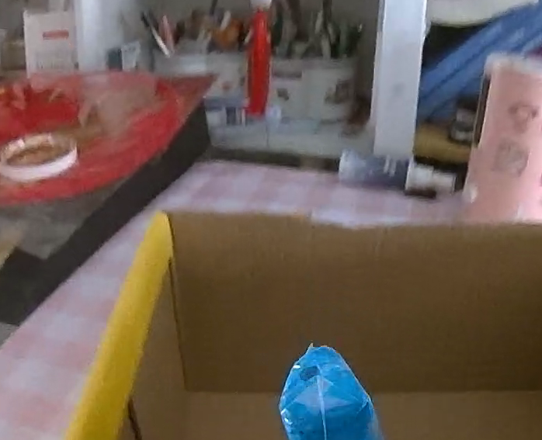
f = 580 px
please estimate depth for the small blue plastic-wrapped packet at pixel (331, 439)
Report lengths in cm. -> Looks like 12.5 cm.
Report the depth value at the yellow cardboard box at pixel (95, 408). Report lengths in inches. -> It's about 6.6 in away.
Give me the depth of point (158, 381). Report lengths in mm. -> It's 250 mm away.
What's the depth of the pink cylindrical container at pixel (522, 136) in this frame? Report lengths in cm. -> It's roughly 43.8 cm from the lens.
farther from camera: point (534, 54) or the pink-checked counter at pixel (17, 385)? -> Looks like point (534, 54).
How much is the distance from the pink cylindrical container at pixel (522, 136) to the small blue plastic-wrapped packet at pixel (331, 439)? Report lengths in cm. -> I get 38.4 cm.
